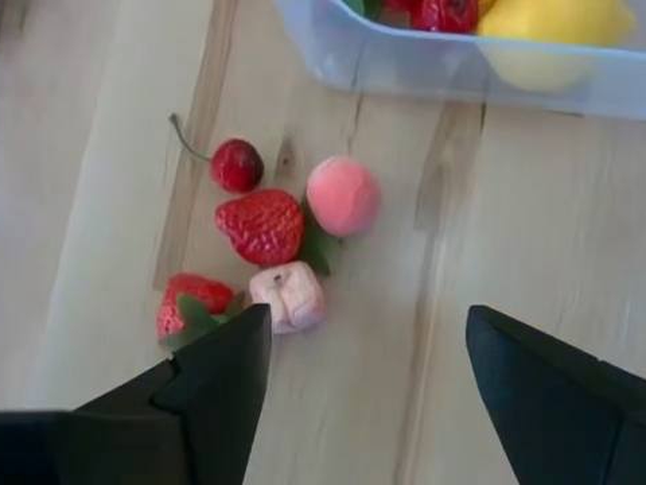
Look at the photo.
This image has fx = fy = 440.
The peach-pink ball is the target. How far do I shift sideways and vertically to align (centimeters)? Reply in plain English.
That's 0.5 centimeters left and 1.6 centimeters up.
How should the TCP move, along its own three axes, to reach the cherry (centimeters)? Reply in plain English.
4.9 centimeters left, 2.6 centimeters up and 8.3 centimeters forward from the fingertips.
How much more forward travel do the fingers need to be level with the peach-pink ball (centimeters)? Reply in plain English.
It's 6.9 centimeters.
